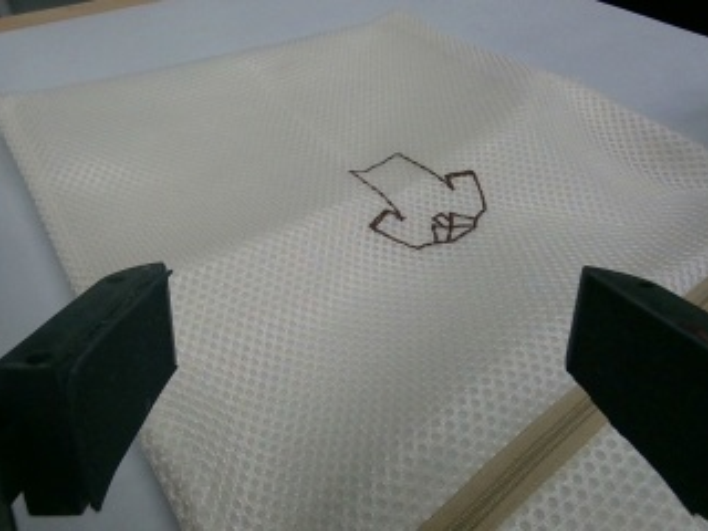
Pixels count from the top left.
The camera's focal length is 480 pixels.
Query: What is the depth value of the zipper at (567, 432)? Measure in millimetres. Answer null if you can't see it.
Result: Its depth is about 163 mm.
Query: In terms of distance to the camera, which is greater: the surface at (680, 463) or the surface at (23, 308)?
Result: I'd go with the surface at (23, 308).
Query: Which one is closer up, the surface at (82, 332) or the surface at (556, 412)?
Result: The surface at (82, 332), by the look of it.
